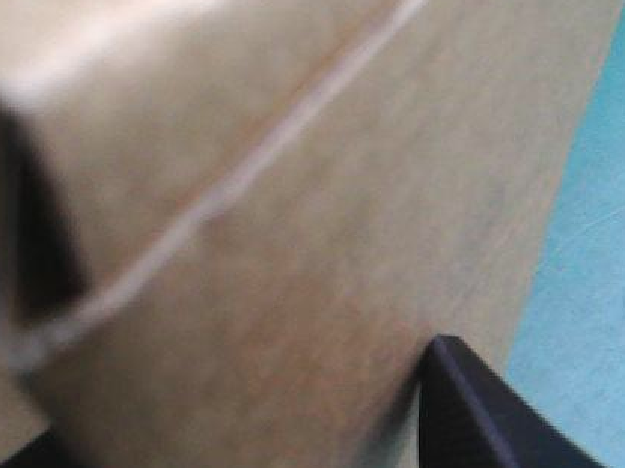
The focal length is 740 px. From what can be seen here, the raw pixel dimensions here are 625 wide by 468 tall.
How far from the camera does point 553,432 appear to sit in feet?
0.301

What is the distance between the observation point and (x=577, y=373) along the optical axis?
23.1 cm

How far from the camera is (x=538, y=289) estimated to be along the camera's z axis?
0.804 feet

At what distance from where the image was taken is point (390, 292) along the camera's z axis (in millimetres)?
88

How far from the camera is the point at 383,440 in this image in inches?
4.48

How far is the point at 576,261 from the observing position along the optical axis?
248 mm

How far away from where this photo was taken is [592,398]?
0.227m

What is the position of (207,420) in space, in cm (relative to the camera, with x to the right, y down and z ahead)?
(-0.9, 1.5, 6.1)

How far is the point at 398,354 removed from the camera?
0.101 metres

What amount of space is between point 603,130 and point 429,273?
19.8cm

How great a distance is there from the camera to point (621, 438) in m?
0.221

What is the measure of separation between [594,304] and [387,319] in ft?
0.558

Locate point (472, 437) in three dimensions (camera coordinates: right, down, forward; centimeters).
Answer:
(1.9, 2.5, 9.4)

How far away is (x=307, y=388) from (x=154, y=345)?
1.16 inches

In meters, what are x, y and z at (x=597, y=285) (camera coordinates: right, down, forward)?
(0.091, 0.016, 0.244)
